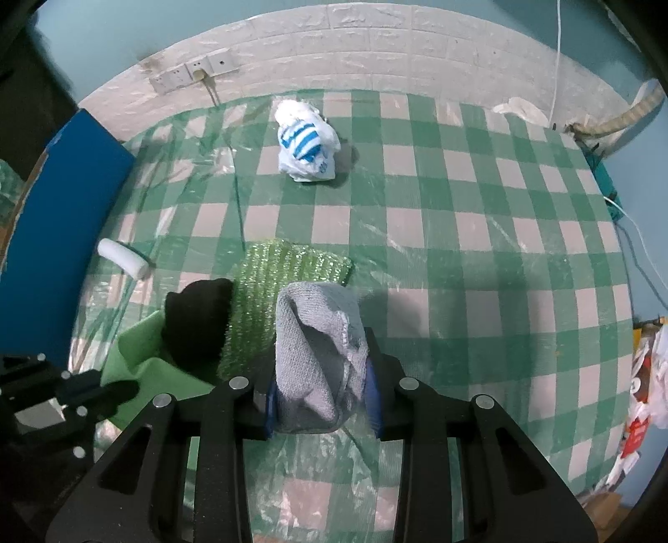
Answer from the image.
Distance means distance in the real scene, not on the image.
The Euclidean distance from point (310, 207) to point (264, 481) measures 21.4 centimetres.
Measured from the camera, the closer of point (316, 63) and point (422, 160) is point (422, 160).
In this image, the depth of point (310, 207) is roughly 21.5 centimetres.
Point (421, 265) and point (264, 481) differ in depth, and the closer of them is point (264, 481).
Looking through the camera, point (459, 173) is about 20.7 centimetres away.
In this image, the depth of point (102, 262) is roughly 20.1 centimetres.
